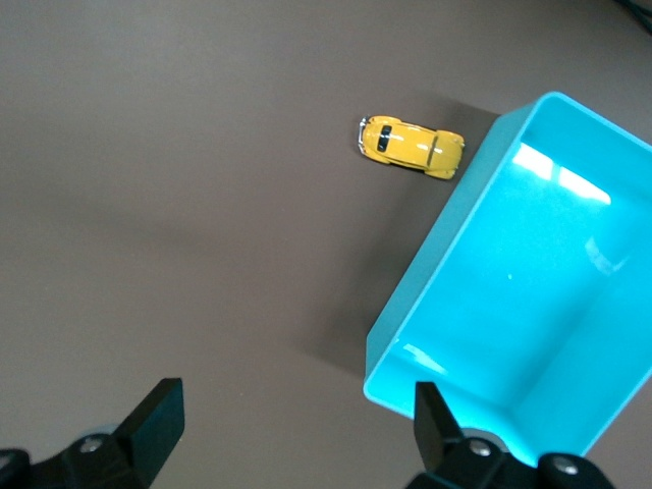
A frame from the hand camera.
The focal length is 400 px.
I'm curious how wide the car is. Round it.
Approximately 4 centimetres

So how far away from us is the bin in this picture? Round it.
Approximately 47 centimetres

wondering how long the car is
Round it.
Approximately 11 centimetres

